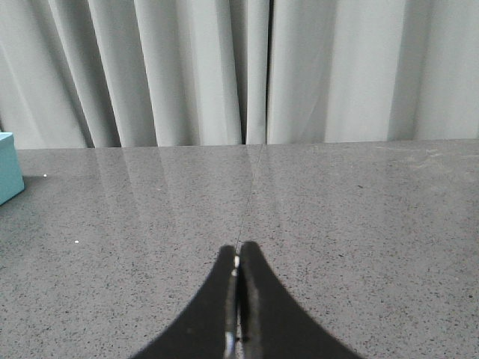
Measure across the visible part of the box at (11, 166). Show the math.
Physical size ≈ 10.5 cm
Endpoints: (11, 134), (11, 197)
Size in the image = 197 - 134 = 63 px
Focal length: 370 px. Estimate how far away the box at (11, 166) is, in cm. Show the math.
Depth = focal length * physical size / size in the image = 370 * 10.5 / 63 = 61.7 cm
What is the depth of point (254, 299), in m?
0.08
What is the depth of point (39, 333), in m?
0.36
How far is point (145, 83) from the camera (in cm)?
79.5
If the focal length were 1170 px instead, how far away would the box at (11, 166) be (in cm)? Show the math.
Depth = focal length * physical size / size in the image = 1170 * 10.5 / 63 = 195.0 cm
